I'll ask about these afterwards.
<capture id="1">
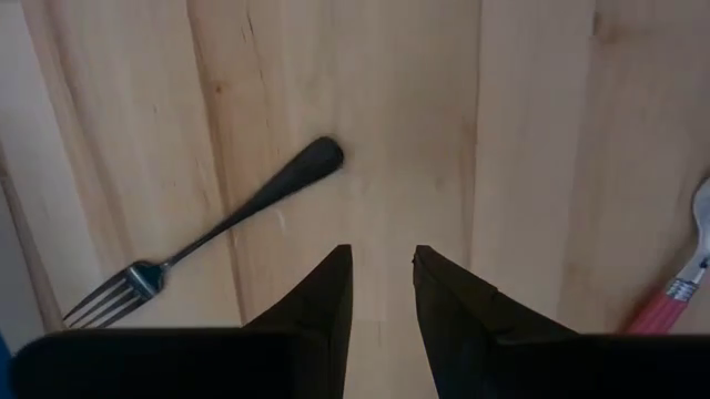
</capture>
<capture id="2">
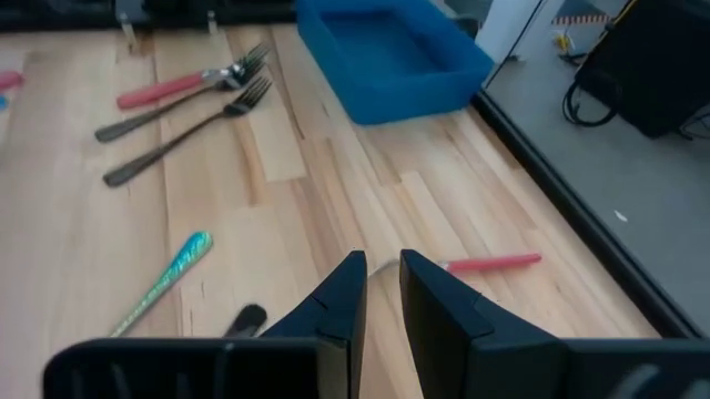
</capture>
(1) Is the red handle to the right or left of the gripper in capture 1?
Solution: right
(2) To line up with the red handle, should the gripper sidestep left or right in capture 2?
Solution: left
